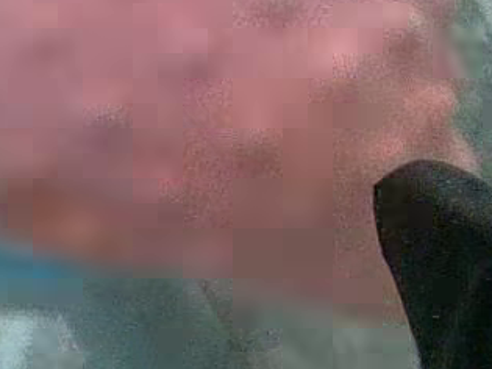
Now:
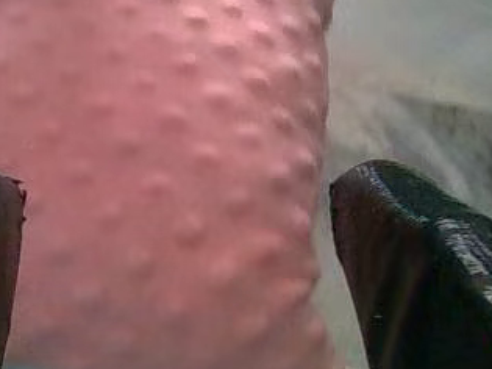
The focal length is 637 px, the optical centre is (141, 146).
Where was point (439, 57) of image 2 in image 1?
out of view
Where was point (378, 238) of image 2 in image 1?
on the gripper
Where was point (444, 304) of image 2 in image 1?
on the gripper
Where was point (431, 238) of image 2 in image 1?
on the gripper
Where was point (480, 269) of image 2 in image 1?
on the gripper
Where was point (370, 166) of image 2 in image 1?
on the gripper
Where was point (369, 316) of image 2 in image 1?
on the gripper
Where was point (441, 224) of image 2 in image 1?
on the gripper
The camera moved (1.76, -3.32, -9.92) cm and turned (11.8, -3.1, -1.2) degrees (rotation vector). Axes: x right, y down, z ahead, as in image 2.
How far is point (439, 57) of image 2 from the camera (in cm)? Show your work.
Same point in image 1: out of view, so can't triangulate
Depth by eye ≈ 77.1 cm
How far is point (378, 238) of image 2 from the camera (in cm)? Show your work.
Same point in image 1: it moves with the camera, so can't triangulate
Depth by eye ≈ 8.7 cm
